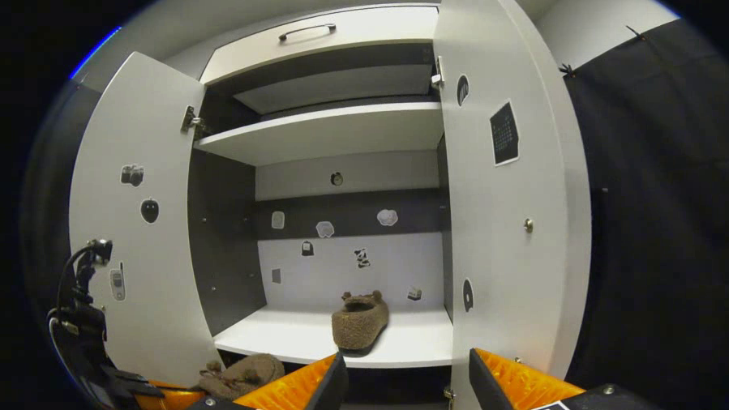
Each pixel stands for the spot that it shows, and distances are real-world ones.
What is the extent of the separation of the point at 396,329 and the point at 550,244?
1.606 ft

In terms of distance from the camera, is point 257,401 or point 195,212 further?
point 195,212

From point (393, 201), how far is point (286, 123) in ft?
1.153

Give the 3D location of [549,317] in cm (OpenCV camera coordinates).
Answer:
(9.1, 6.2, 9.4)

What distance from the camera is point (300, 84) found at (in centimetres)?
58.5

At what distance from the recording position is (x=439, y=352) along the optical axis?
1.220 feet

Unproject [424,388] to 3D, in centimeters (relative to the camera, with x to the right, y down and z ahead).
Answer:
(13.2, 51.5, 48.0)

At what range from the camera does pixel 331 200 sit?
27.19 inches

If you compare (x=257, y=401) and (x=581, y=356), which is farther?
(x=581, y=356)

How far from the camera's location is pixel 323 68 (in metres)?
0.520

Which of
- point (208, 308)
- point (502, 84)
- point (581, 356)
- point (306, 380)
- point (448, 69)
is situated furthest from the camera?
point (581, 356)

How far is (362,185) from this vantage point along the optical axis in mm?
682

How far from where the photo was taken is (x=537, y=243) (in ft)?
0.379

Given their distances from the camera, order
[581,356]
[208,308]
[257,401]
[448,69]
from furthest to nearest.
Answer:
[581,356] → [208,308] → [448,69] → [257,401]

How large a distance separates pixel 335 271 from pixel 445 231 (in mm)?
316

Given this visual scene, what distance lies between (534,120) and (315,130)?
17.22 inches

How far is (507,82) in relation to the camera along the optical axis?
0.138 m

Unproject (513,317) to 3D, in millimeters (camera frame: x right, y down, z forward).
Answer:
(98, 84, 136)

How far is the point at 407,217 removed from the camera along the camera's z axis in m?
0.655

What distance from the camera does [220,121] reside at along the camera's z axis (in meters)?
0.544

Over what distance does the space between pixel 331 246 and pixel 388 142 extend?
0.337 m

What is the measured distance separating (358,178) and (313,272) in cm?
31.2
